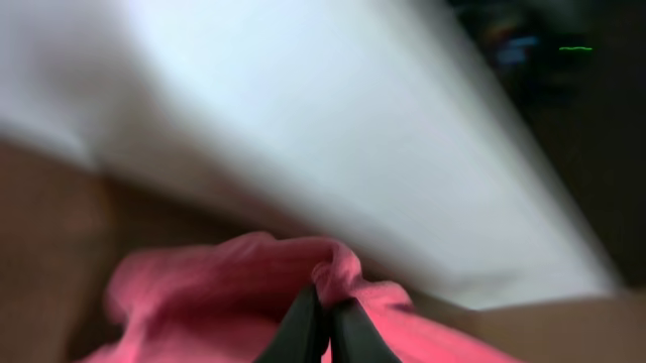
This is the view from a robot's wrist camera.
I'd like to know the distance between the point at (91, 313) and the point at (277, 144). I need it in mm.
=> It comes to 258 mm.
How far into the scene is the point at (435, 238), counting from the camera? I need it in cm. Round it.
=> Around 54 cm.
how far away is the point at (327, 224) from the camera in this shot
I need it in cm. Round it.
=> The camera is 50 cm from the point at (327, 224).
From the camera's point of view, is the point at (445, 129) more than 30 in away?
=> No
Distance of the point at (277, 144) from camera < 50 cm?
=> Yes
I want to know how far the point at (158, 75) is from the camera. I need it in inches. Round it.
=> The point at (158, 75) sits about 11 in away.
